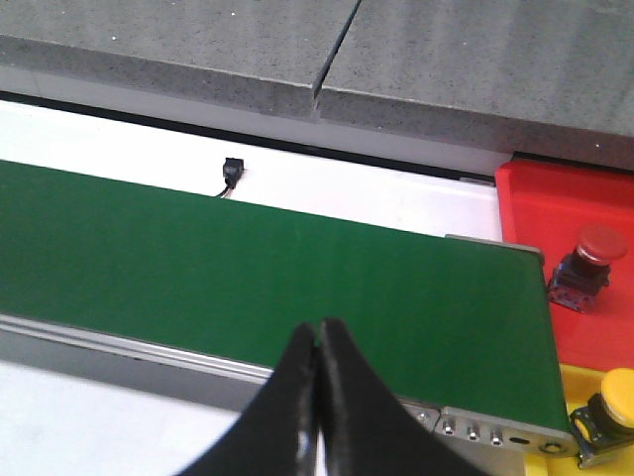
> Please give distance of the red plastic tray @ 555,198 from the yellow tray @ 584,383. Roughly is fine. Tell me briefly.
Just about 23 centimeters.
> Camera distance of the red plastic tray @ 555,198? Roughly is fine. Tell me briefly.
The red plastic tray @ 555,198 sits about 52 centimeters away.
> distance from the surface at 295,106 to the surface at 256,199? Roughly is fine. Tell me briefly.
approx 11 centimeters
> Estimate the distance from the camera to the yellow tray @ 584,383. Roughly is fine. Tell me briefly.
It's roughly 36 centimeters from the lens.
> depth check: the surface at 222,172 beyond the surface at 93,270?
Yes
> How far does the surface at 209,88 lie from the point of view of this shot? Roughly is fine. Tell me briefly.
About 54 centimeters.
